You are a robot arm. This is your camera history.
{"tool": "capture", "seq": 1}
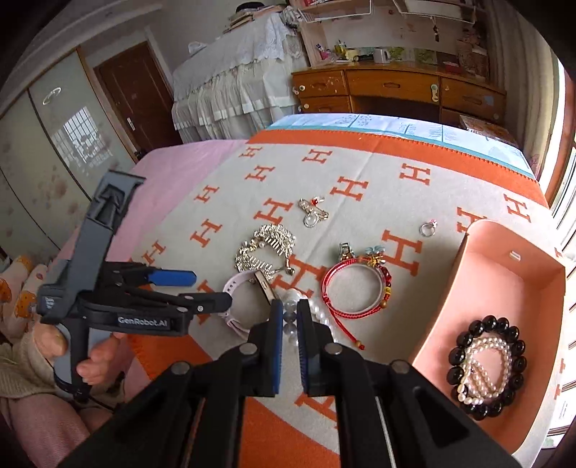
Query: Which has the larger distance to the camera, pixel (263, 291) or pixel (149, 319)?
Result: Pixel (263, 291)
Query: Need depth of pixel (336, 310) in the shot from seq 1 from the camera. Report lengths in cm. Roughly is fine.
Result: 19 centimeters
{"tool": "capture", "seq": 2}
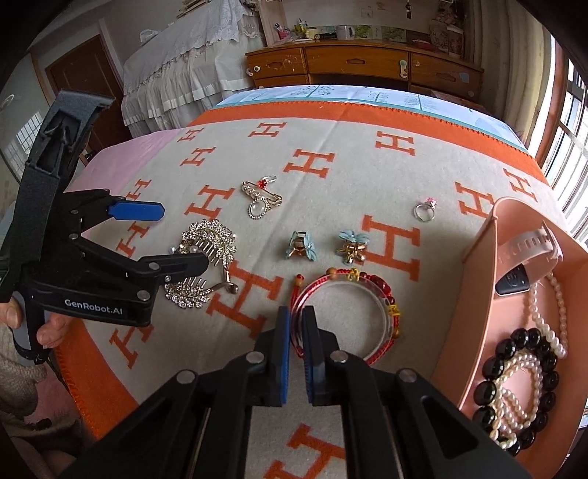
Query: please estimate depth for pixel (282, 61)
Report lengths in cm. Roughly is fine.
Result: 84 centimeters
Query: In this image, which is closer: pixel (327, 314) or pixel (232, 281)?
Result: Pixel (327, 314)
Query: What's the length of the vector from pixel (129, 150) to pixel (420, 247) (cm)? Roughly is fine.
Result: 127 centimeters
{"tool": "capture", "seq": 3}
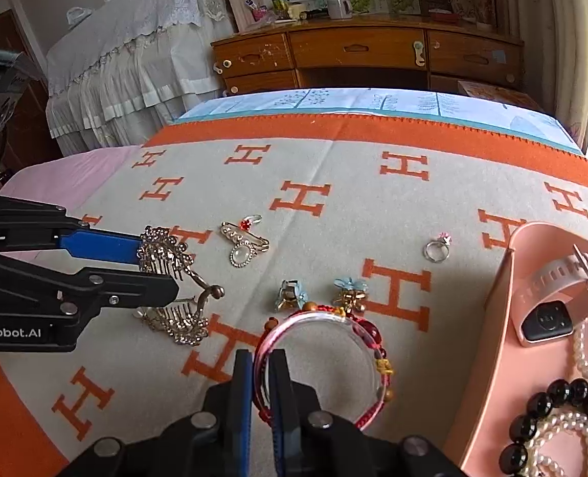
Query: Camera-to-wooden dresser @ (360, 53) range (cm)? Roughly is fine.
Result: 96 centimeters
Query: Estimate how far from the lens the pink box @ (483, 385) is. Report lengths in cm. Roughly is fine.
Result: 10 centimeters
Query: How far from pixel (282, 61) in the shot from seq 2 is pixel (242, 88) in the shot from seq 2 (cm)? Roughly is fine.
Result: 33 centimeters
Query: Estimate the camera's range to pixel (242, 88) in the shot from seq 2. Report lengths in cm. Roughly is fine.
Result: 105 centimeters
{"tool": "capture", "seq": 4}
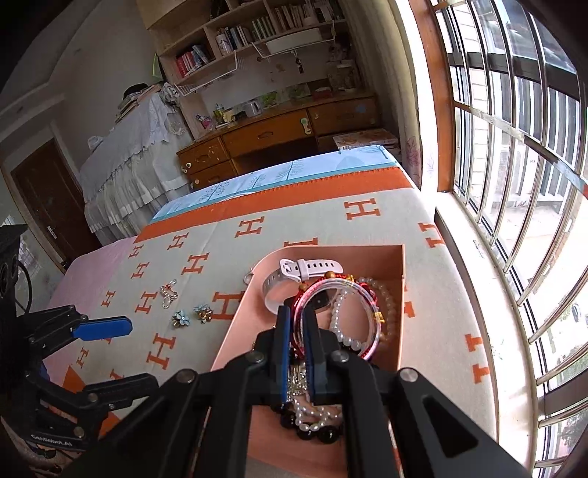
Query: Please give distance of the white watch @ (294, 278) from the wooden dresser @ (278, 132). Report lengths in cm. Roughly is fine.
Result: 108 centimeters
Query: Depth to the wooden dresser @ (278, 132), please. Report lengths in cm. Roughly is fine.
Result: 104 centimeters
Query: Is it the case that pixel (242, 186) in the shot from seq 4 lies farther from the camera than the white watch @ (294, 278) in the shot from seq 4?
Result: Yes
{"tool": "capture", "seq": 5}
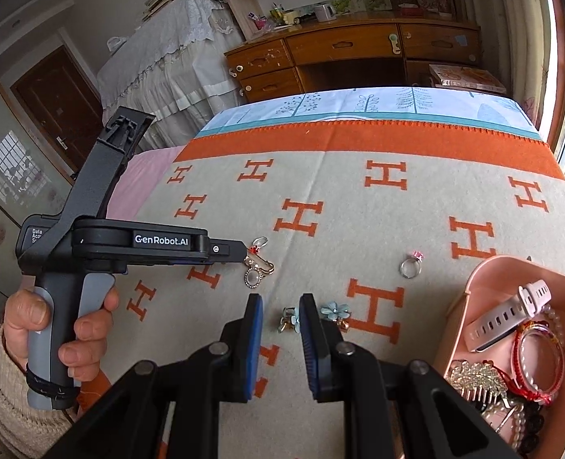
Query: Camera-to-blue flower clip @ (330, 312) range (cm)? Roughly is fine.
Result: 18 centimeters
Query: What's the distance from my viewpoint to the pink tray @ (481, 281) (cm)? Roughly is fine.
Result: 12 centimeters
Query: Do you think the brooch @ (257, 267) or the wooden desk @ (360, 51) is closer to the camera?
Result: The brooch
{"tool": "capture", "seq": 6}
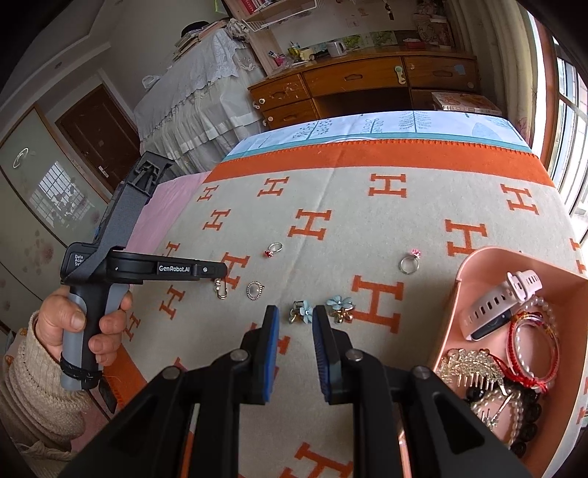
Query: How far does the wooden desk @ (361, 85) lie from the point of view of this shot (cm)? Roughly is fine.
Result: 79 centimeters
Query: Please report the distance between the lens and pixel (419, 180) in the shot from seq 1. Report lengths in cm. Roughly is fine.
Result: 26 centimeters
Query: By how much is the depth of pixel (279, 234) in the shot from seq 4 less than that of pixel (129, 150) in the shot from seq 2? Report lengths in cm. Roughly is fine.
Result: 50 centimeters
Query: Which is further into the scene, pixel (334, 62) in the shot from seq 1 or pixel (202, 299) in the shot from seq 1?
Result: Pixel (334, 62) in the shot from seq 1
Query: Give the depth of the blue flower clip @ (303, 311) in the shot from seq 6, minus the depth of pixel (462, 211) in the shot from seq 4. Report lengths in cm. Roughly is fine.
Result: -51 centimeters
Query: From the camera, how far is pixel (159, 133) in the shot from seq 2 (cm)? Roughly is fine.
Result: 81 centimeters
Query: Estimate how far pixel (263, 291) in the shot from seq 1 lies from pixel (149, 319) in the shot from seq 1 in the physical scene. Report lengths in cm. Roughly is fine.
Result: 12 centimeters
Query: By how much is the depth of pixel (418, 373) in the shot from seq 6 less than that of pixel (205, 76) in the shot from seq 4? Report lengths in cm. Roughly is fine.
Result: 108 centimeters
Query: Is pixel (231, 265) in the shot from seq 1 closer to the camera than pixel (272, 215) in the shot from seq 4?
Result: Yes
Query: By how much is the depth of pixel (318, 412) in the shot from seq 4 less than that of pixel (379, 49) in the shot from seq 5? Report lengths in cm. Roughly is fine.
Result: 61 centimeters
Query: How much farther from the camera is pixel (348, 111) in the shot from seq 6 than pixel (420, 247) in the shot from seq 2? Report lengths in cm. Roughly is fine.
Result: 89 centimeters
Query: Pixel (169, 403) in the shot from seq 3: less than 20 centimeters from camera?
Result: Yes
